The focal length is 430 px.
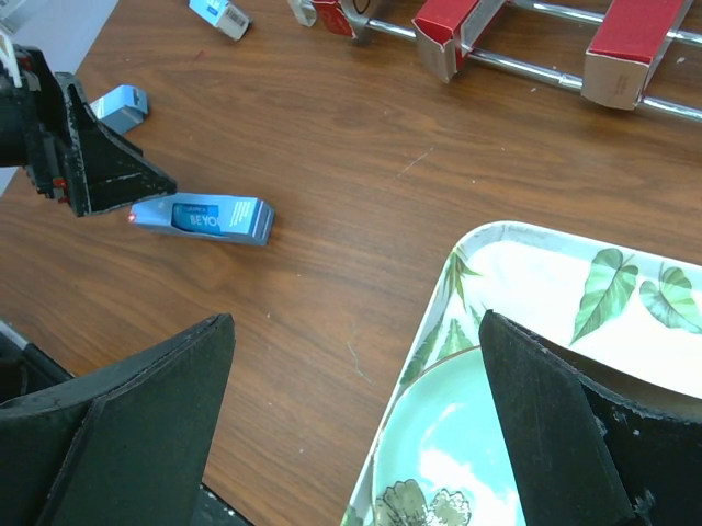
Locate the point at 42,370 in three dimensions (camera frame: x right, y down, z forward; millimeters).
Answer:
(-355, 113, 476)

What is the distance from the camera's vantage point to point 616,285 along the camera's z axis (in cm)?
30.2

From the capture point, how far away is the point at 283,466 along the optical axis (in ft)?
1.16

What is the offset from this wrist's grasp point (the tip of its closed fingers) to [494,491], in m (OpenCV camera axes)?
(0.091, 0.131, 0.137)

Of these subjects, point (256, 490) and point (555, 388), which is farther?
point (256, 490)

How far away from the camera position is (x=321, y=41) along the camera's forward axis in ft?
1.58

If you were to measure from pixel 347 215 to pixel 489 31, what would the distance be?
22.2 centimetres

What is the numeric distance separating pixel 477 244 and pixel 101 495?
0.30 metres

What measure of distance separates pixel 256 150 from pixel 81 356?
0.976ft

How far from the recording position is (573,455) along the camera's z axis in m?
0.09

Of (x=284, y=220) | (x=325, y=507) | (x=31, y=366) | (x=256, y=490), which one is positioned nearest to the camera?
(x=325, y=507)

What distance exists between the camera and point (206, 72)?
1.753 ft

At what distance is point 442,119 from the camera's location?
0.40 m

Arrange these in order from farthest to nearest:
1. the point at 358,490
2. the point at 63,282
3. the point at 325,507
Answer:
the point at 63,282 → the point at 325,507 → the point at 358,490

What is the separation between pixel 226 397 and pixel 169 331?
0.331 ft

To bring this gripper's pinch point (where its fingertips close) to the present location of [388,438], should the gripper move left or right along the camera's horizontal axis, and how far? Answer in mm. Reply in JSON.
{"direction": "right", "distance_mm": 22}

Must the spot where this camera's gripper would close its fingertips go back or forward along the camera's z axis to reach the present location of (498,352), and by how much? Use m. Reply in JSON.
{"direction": "back", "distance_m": 0.019}

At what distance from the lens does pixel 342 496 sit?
33.2cm

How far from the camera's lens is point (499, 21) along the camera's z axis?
405 mm

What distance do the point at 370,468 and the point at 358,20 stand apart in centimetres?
40.0

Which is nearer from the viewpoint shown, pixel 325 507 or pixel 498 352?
pixel 498 352

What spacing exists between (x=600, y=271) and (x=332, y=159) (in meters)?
0.26

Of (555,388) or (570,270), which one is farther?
(570,270)

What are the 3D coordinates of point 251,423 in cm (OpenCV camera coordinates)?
(-9.5, 13.5, 37.6)

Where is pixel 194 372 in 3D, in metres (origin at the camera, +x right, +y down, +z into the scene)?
(-0.044, 0.027, 0.115)

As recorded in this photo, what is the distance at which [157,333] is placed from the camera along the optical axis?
1.451 feet

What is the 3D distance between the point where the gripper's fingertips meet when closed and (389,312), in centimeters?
21.4
